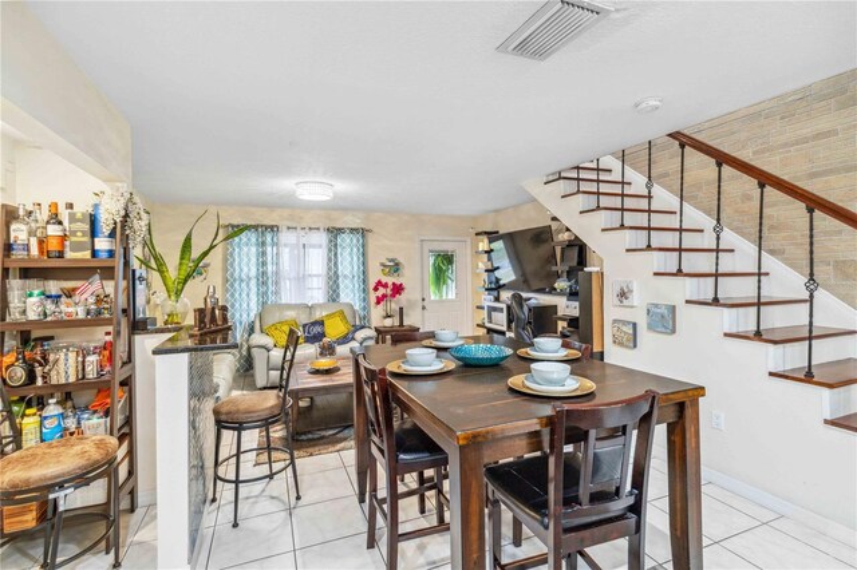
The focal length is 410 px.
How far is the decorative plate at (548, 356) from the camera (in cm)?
204.9
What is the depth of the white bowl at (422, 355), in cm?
189.5
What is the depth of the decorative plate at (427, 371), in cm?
190.9
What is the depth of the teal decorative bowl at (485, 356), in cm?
197.0
